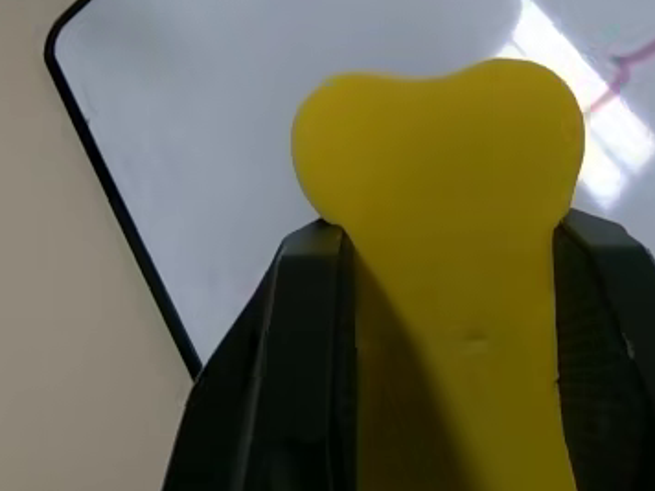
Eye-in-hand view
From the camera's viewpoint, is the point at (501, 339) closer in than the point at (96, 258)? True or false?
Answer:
true
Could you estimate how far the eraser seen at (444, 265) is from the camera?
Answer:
9.1 cm or so.
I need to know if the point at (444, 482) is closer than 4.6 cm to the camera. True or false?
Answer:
false
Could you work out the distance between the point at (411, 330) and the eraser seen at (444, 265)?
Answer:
Straight line: 0.9 cm.
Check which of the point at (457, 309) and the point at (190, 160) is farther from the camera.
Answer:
The point at (190, 160), by depth.
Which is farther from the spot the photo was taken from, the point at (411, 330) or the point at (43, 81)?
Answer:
The point at (43, 81) sits farther back.
